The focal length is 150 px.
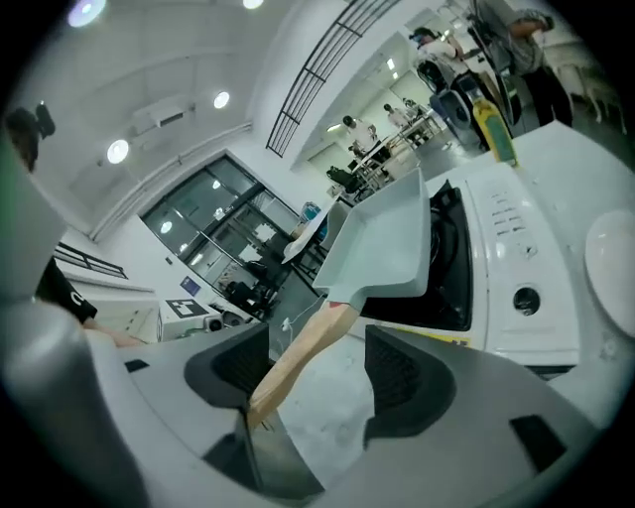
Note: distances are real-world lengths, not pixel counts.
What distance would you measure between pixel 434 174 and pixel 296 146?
449.5 cm

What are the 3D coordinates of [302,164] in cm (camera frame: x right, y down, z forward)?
(-53.7, -369.6, 577.0)

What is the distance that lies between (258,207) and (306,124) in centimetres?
311.3

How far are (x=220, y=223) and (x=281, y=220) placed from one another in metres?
1.995

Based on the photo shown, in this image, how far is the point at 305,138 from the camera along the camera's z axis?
4.187m

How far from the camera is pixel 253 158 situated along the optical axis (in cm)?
477.3

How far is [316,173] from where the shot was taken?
19.707ft

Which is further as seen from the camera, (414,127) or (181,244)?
(181,244)

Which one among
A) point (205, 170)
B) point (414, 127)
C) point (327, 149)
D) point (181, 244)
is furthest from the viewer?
point (327, 149)

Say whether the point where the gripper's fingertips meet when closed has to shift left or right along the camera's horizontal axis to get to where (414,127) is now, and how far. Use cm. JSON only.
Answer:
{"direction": "right", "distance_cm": 235.4}

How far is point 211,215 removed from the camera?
4036 millimetres

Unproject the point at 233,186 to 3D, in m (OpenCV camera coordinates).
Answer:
(-2.824, -2.301, 4.609)

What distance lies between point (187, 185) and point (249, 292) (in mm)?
4212

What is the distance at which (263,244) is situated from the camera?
14.904ft

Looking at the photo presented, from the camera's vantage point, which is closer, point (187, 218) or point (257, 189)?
point (187, 218)

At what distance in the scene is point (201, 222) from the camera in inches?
150.93

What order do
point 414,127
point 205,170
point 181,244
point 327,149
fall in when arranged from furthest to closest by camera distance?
point 327,149, point 205,170, point 181,244, point 414,127

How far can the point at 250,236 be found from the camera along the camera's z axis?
4423 mm

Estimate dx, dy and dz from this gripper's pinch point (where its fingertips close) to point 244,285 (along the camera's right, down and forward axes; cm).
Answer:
(-154.9, 68.2, 300.1)

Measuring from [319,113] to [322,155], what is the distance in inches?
127.97

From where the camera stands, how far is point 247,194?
4.662 metres

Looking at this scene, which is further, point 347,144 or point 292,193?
point 347,144

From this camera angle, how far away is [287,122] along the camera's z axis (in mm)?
4016

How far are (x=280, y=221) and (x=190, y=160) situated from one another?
12.517 feet

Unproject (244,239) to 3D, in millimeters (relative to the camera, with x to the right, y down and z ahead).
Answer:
(-2137, -380, 4311)

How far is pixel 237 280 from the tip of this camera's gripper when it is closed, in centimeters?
438.1

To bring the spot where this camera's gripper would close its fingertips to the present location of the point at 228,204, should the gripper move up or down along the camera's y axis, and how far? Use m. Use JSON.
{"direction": "up", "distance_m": 1.588}
